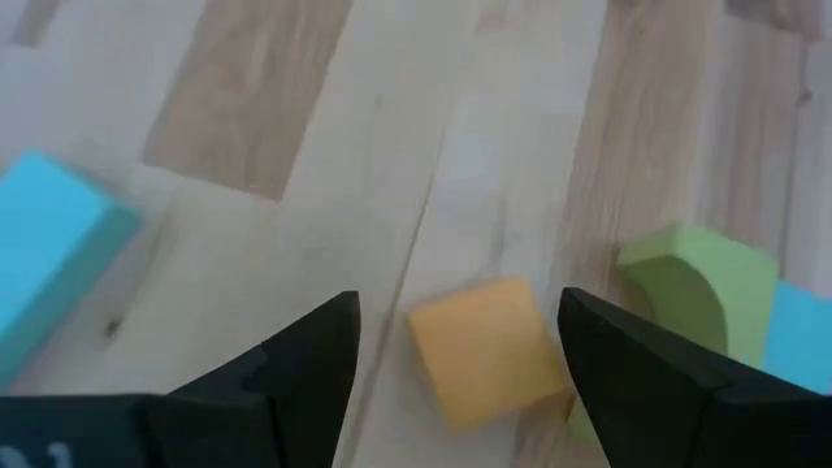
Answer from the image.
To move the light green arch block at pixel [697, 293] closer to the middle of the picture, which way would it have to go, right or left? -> left
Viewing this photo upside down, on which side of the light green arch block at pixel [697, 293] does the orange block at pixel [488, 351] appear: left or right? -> right
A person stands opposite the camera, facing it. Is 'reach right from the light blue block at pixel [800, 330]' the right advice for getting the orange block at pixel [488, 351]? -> yes
